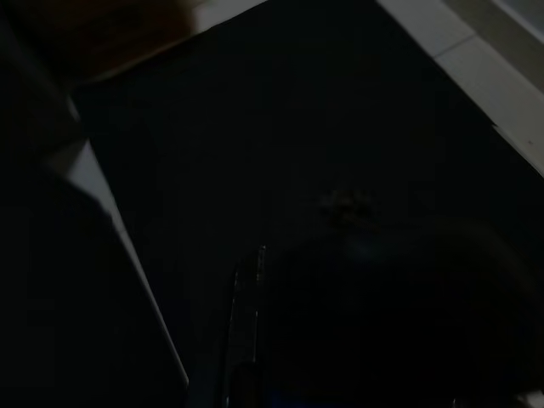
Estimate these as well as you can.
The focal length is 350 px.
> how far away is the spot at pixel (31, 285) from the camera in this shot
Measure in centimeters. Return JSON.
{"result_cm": 42.9}
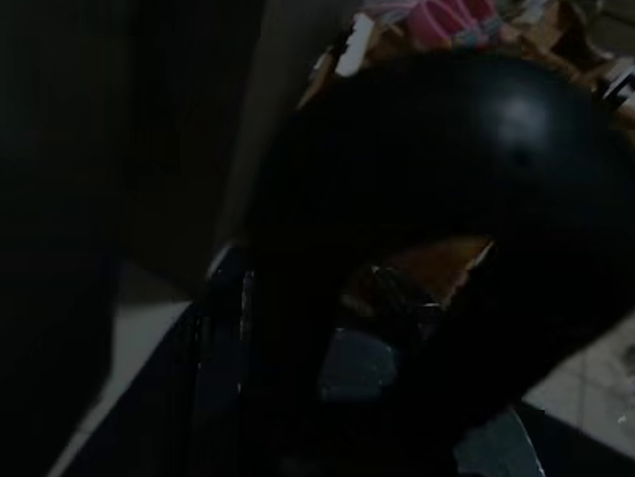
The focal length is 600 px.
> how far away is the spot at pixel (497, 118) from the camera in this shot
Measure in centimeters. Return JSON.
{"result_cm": 4.7}
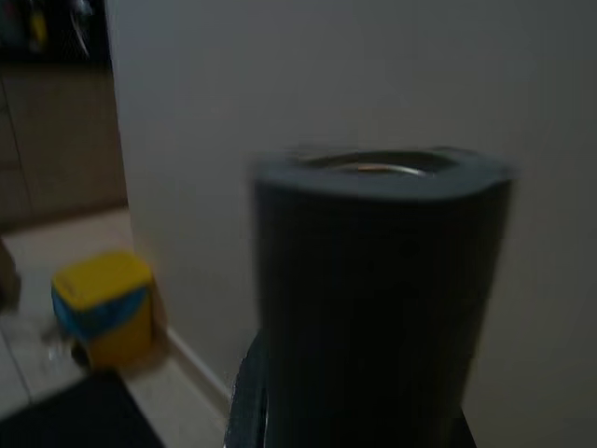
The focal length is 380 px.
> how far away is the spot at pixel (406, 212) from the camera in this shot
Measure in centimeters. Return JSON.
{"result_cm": 9.2}
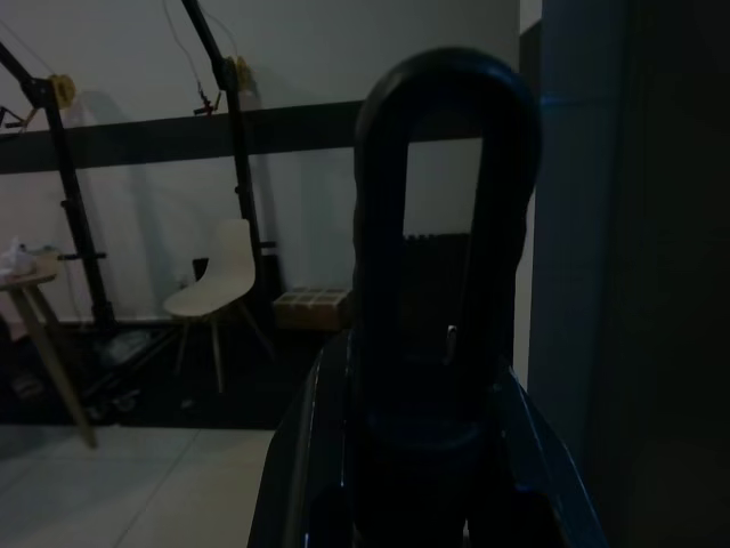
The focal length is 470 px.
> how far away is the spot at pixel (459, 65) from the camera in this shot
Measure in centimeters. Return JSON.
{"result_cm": 6.8}
